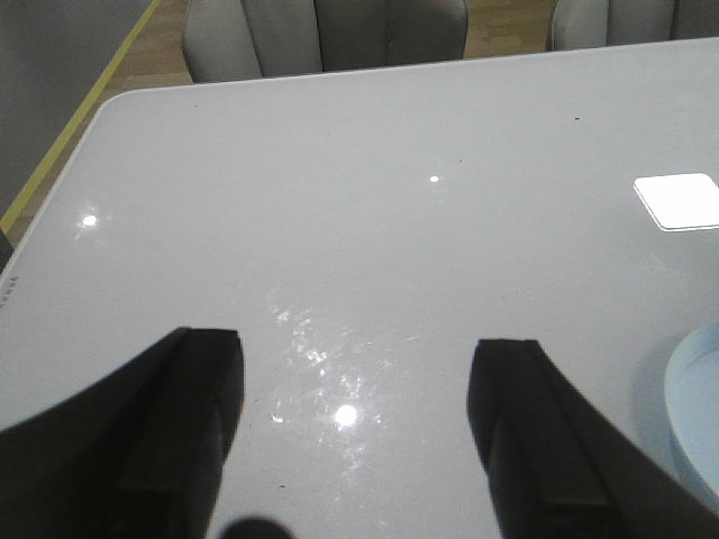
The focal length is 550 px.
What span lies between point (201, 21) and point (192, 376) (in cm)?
93.6

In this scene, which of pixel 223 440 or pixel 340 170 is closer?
pixel 223 440

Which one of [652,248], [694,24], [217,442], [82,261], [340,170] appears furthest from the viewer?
[694,24]

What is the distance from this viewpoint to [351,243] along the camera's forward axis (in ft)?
1.77

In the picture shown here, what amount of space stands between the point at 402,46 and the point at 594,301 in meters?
0.69

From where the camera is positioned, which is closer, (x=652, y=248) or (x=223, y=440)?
(x=223, y=440)

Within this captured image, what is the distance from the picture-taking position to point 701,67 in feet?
2.41

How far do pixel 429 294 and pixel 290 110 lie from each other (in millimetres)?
375

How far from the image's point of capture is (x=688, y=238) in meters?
0.51

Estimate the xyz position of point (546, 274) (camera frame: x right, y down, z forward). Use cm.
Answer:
(16.5, 2.7, 48.9)

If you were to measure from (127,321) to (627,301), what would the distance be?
42.8 centimetres

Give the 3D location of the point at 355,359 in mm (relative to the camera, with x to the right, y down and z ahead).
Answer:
(-4, 92, 439)

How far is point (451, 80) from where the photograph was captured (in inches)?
30.15

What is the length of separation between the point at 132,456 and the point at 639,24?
1.07 meters

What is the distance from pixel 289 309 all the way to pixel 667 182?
15.90 inches

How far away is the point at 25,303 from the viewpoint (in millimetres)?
517

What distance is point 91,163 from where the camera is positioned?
0.69 m

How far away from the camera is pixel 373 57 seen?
1035 mm

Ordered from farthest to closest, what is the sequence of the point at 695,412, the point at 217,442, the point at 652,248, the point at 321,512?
the point at 652,248, the point at 695,412, the point at 321,512, the point at 217,442

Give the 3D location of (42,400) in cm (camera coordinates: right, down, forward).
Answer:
(-25.1, 12.3, 43.8)

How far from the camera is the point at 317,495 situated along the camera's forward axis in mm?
365

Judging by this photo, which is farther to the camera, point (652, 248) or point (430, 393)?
point (652, 248)

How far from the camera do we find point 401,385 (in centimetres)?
41.9
